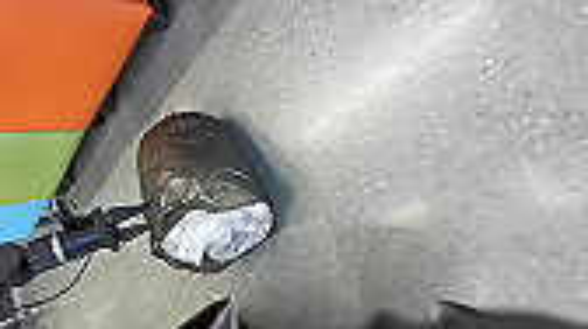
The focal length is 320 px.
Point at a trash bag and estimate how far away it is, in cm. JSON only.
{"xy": [208, 215], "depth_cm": 59.7}
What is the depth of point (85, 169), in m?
1.406
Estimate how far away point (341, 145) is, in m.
0.587
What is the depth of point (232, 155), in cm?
63.4
